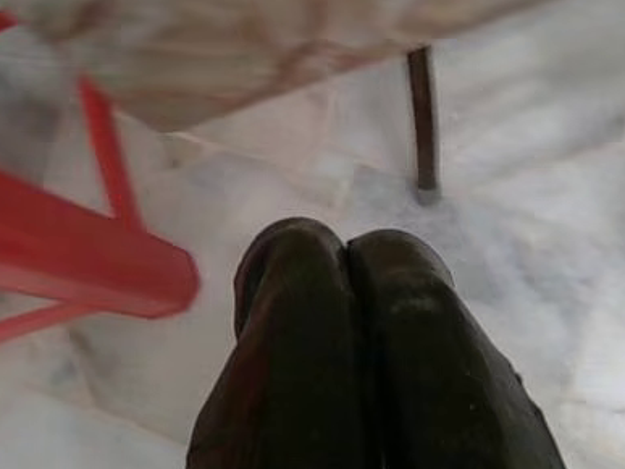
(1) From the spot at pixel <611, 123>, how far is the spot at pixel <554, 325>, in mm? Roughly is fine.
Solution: That's roughly 218 millimetres.
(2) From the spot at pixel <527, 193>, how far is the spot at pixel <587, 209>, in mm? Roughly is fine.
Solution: That's roughly 61 millimetres.
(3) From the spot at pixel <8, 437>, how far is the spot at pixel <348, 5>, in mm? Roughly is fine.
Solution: That's roughly 606 millimetres.
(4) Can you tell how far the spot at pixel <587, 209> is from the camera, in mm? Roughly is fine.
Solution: 646 millimetres, roughly.
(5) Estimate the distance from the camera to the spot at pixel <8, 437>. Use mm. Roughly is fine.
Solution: 708 millimetres from the camera.
